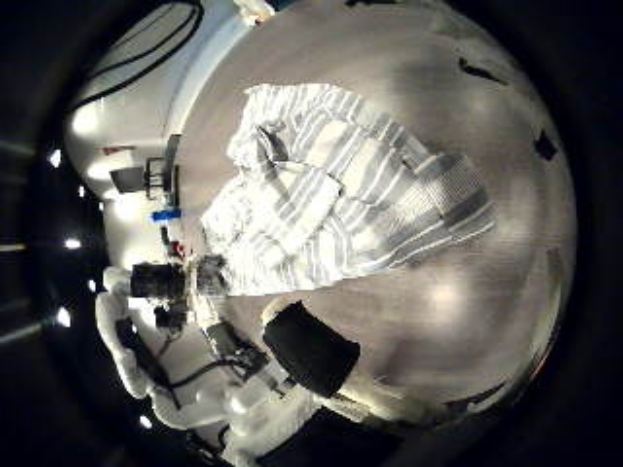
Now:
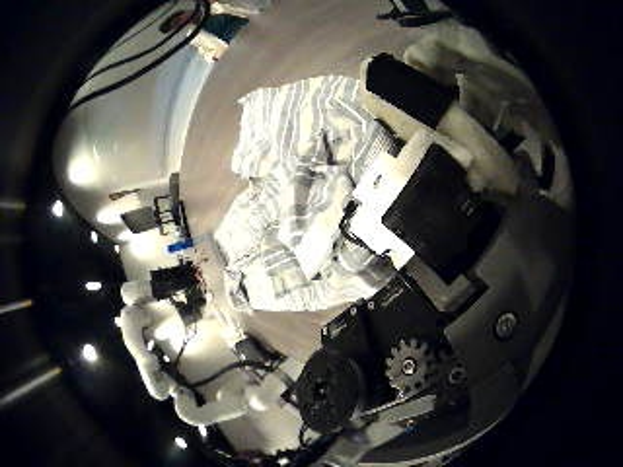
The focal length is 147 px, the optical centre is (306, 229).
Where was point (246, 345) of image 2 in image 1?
[221, 333]
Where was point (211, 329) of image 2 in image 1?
hidden
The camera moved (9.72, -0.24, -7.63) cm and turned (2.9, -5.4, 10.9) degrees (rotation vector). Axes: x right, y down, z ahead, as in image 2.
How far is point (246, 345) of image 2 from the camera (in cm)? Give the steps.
In image 1: (221, 333)
Lens distortion: too large to triangulate
Estimated depth: about 137.4 cm
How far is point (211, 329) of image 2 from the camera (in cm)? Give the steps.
In image 1: hidden, so can't triangulate
Estimated depth: about 348.6 cm
